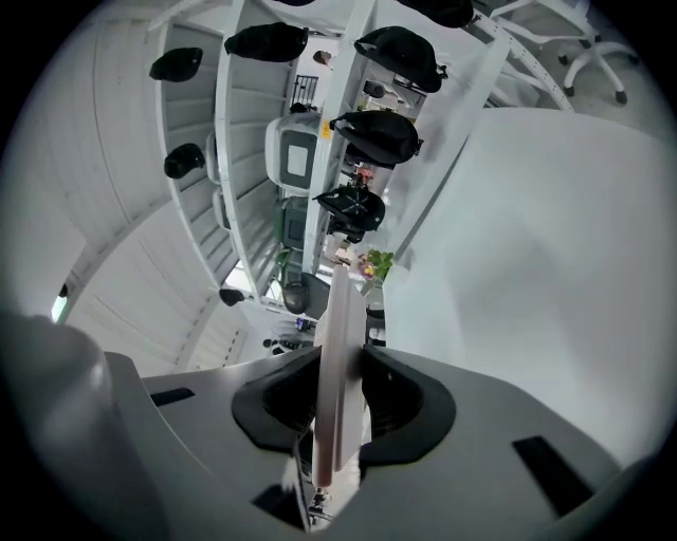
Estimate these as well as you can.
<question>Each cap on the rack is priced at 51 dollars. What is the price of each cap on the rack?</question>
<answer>Each cap is priced at 51 dollars.</answer>
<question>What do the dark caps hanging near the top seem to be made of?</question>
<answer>Fabric</answer>
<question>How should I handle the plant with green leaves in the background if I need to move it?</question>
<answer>Hold it from underneath and keep it upright so the leaves don't get crushed.</answer>
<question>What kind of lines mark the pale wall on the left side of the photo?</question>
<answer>It has long, thin lines running along it, like seams between panels.</answer>
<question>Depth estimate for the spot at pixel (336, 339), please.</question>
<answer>Depth: 9.2 cm.</answer>
